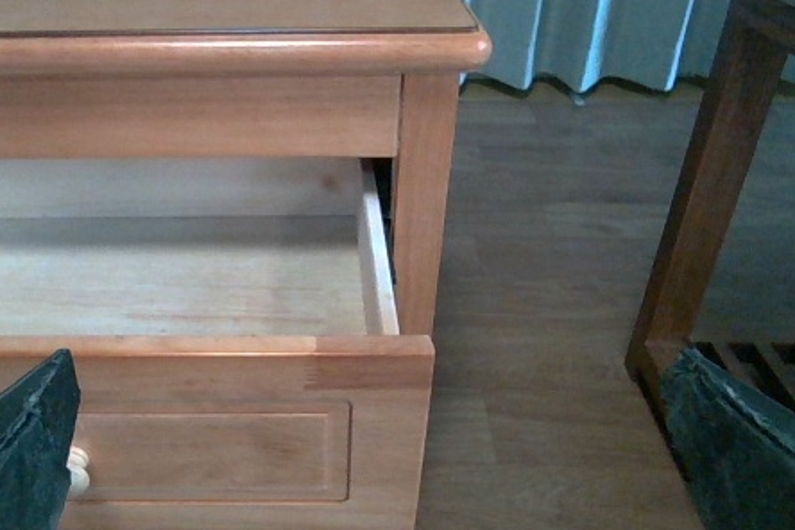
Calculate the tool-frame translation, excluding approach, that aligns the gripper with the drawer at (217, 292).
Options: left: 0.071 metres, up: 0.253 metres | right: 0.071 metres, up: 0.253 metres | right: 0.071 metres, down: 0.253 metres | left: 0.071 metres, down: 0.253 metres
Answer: left: 0.071 metres, down: 0.253 metres
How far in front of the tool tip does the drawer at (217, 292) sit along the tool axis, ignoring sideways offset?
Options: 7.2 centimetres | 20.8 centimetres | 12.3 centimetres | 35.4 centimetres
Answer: 35.4 centimetres
